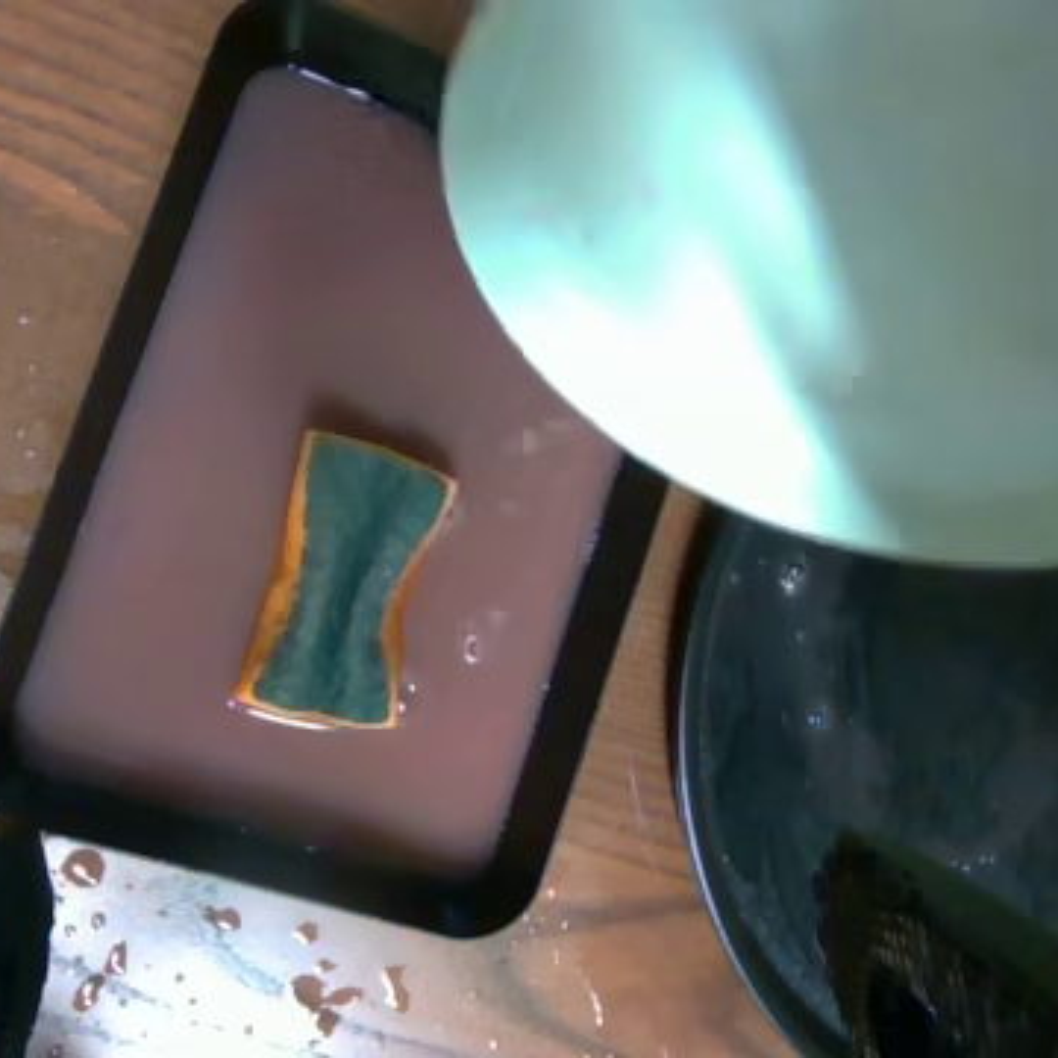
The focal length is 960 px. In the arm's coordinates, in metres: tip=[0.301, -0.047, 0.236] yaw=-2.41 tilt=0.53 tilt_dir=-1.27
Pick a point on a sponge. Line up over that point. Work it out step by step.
Sponge: at (365, 512)
Spot straight below the gripper: (264, 643)
Gap right in the picture ≈ 0.032 m
Gap up in the picture ≈ 0.044 m
Picture right, in the arm's axes = (cos(yaw), sin(yaw)) = (cos(-2.41), sin(-2.41)) = (-0.744, -0.668)
Picture up, in the arm's axes = (-sin(yaw), cos(yaw)) = (0.668, -0.744)
Move = gap right × picture right + gap up × picture up = 0.032 × (-0.744, -0.668) + 0.044 × (0.668, -0.744) = (0.006, -0.054) m
New position = tip + move = (0.301, -0.047) + (0.006, -0.054) = (0.307, -0.101) m
Distance to move = √(0.006² + (-0.054)²) = 0.054 m
Lined up before the move (within 0.02 m)? 0.054 ≥ 0.02, so no
